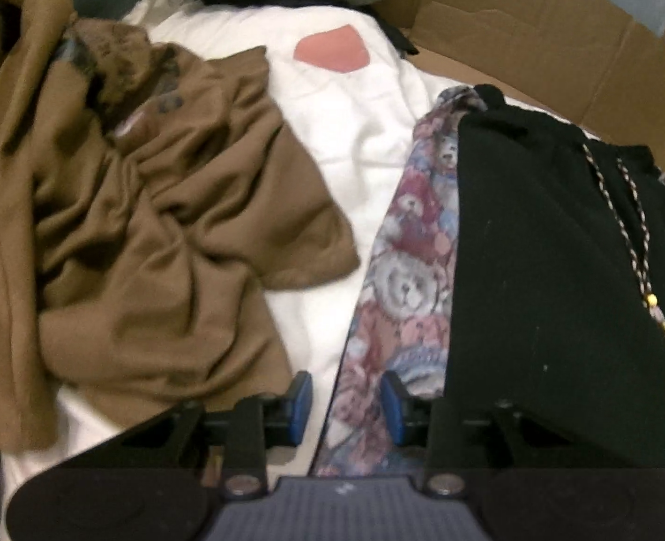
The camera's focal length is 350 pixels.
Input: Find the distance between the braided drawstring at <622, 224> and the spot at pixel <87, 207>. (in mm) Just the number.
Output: 404
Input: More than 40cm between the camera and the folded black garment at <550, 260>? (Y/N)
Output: N.
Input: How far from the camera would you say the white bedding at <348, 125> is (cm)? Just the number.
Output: 23.2
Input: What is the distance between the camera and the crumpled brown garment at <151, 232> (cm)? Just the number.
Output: 14.1
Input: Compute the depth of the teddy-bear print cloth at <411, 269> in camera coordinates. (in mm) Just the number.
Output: 186
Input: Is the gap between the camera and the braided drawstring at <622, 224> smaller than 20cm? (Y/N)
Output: N.
